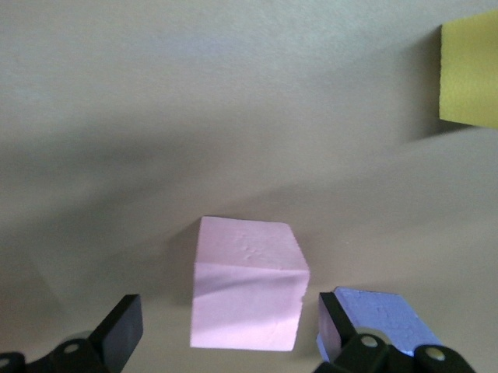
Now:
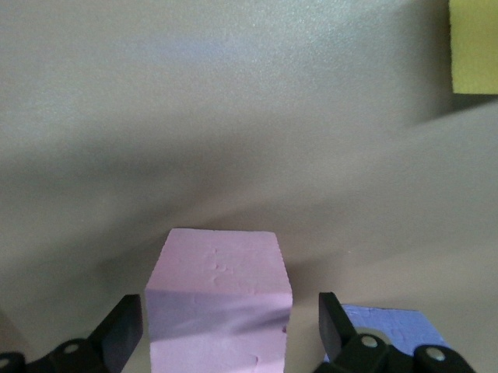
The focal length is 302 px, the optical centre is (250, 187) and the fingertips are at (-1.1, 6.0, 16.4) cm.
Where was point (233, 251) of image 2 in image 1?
[258, 237]
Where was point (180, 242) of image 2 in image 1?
[212, 228]
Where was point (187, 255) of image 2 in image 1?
[221, 238]
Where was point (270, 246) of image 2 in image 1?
[286, 234]
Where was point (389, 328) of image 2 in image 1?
[375, 306]
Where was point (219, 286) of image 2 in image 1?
[253, 263]
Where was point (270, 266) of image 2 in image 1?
[289, 250]
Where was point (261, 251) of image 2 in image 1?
[280, 238]
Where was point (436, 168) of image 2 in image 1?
[422, 177]
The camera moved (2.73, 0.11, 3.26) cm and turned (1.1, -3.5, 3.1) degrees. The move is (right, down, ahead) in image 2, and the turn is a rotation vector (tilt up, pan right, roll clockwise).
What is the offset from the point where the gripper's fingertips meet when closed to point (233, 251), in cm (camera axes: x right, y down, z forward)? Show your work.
Same point in image 1: (258, 237)
Lens distortion: small
With the camera's turn undone = (258, 237) rotated by (-1.1, 3.5, -3.1) degrees = (279, 242)
Parallax in x = 279 - 233 = 46 px
Pixels from centre = 279 - 250 = 29 px
Depth = (focal length * move right - pixels from centre * move ahead) / parallax = (302 * 2.73 - 29 * 3.26) / 46 = (824.46 - 94.54) / 46 = 729.92 / 46 = 15.9 cm
Right of the camera = (x - centre x) * depth / focal length = (233 - 250) * 15.9 / 302 = -0.9 cm
Down from the camera = (y - centre y) * depth / focal length = (251 - 187) * 15.9 / 302 = 3.4 cm
Offset = (right, down, depth) - fingertips = (-0.9, 3.4, 15.9) - (-1.1, 6.0, 16.4) = (0.2, -2.6, -0.5) cm
Between the fingers? no
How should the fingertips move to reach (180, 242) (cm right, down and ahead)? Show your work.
Same point in image 1: (212, 228)
Lens distortion: small
With the camera's turn undone = (212, 228) rotated by (-1.1, 3.5, -3.1) degrees = (233, 235)
Parallax in x = 233 - 180 = 53 px
Pixels from centre = 233 - 250 = -17 px
Depth = (focal length * move right - pixels from centre * move ahead) / parallax = (302 * 2.73 - (-17) * 3.26) / 53 = (824.46 - (-55.42)) / 53 = 879.88 / 53 = 16.6 cm
Right of the camera = (x - centre x) * depth / focal length = (180 - 250) * 16.6 / 302 = -3.8 cm
Down from the camera = (y - centre y) * depth / focal length = (242 - 187) * 16.6 / 302 = 3.0 cm
Offset = (right, down, depth) - fingertips = (-3.8, 3.0, 16.6) - (-1.1, 6.0, 16.4) = (-2.7, -3.0, 0.2) cm
Between the fingers? no
